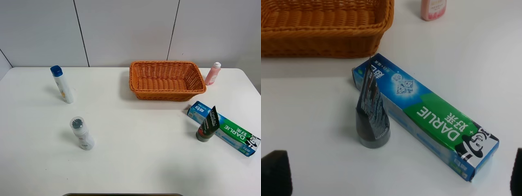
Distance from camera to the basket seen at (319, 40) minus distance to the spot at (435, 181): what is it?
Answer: 8.2 centimeters.
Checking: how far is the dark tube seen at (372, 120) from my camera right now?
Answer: 33.3 centimeters.
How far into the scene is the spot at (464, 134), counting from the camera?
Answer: 36.3 centimeters.
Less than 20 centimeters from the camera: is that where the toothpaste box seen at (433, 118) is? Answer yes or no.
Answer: No.
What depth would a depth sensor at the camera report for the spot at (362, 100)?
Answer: 30.9 centimeters.
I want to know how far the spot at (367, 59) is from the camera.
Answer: 51.1 centimeters.
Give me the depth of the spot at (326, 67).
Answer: 50.1 centimeters.
